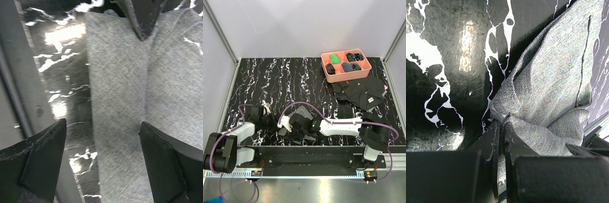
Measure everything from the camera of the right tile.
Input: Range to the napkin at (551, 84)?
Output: 19.7cm
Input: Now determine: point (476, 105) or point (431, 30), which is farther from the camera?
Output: point (476, 105)
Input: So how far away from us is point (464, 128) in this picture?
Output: 12.9cm
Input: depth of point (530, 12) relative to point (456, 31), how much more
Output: 3.3cm
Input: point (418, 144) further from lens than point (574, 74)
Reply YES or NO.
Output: NO
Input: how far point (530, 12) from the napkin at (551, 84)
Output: 9.4cm
